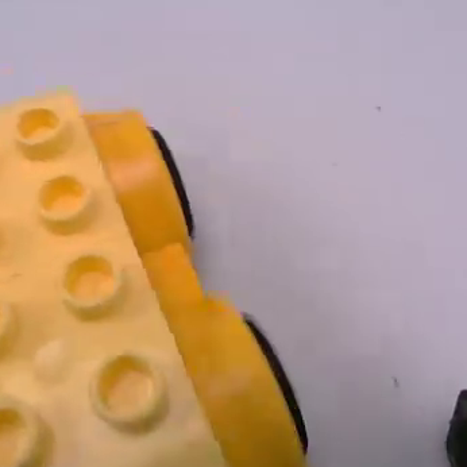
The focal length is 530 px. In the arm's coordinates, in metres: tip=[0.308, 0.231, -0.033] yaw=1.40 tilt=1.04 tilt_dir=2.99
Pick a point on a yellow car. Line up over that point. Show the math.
Yellow car: pixel (53, 321)
Where the gripper would land: (191, 425)
Gap right in the image ≈ -0.017 m
Gap up in the image ≈ 0.006 m
Image right, in the arm's axes = (cos(yaw), sin(yaw)) = (cos(1.40), sin(1.40)) = (0.170, 0.985)
Image up, in the arm's axes = (-sin(yaw), cos(yaw)) = (-0.985, 0.170)
Move = gap right * image right + gap up * image up = -0.017 * (0.170, 0.985) + 0.006 * (-0.985, 0.170) = (-0.009, -0.016) m
New position = tip + move = (0.308, 0.231) + (-0.009, -0.016) = (0.299, 0.215) m
Length of the move = sqrt((-0.009)^2 + (-0.016)^2) = 0.018 m
Lined up before the move (within 0.02 m)? 0.018 < 0.02, so yes
